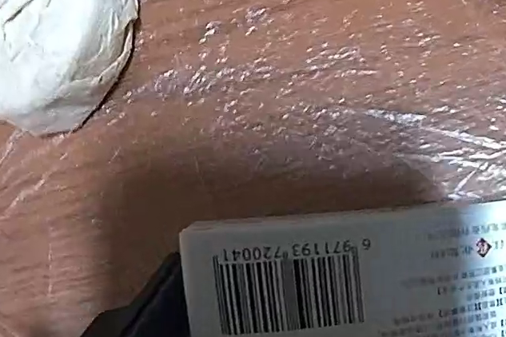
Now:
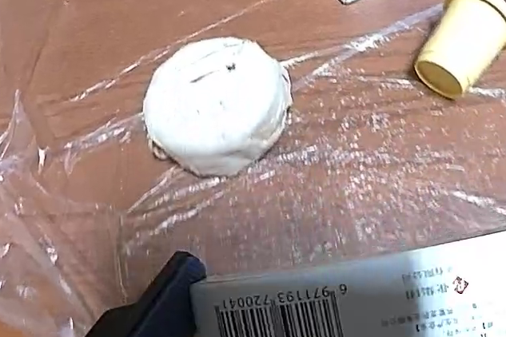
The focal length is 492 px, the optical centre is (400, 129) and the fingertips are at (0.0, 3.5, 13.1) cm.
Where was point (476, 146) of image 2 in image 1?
[395, 37]
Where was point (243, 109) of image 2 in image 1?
[58, 43]
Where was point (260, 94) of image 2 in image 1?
[78, 19]
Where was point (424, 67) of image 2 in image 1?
out of view
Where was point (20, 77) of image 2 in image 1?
out of view
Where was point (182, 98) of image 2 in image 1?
out of view
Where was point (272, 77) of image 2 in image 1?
out of view
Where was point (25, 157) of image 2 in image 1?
out of view
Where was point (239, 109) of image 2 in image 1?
[54, 44]
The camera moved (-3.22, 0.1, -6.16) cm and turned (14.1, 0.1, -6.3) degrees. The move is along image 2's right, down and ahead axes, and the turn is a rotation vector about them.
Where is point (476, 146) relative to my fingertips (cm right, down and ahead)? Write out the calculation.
In image 1: (395, 37)
Lens distortion: small
Corrected for the turn = (395, 37) rotated by (-14.1, -0.1, 6.3) degrees = (398, 159)
Parallax in x = 398 − 476 = -78 px
Pixels from centre = 398 − 400 = -2 px
Depth = (focal length × move right − pixels from centre × move ahead) ÷ parallax = (492 × (-3.22) − (-2) × (-6.16)) ÷ (-78) = (-1584.24 − 12.32) ÷ (-78) = -1596.56 ÷ (-78) = 20.5 cm
Right of the camera = (x − centre x) × depth ÷ focal length = (476 − 400) × 20.5 ÷ 492 = 3.2 cm
Down from the camera = (y − centre y) × depth ÷ focal length = (146 − 129) × 20.5 ÷ 492 = 0.7 cm
Offset = (right, down, depth) − fingertips = (3.2, 0.7, 20.5) − (0.0, 3.5, 13.1) = (3.2, -2.8, 7.4) cm
Would closing now pinch that exact spot? no
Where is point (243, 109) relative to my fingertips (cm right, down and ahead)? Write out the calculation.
In image 1: (58, 43)
Lens distortion: too large to triangulate
Depth by eye ≈ 17.1 cm
Right of the camera = (x − centre x) × depth ÷ focal length = (243 − 400) × 17.1 ÷ 492 = -5.5 cm
Down from the camera = (y − centre y) × depth ÷ focal length = (109 − 129) × 17.1 ÷ 492 = -0.7 cm
Offset = (right, down, depth) − fingertips = (-5.5, -0.7, 17.1) − (0.0, 3.5, 13.1) = (-5.5, -4.2, 4.0) cm
Would closing now pinch that exact spot? no
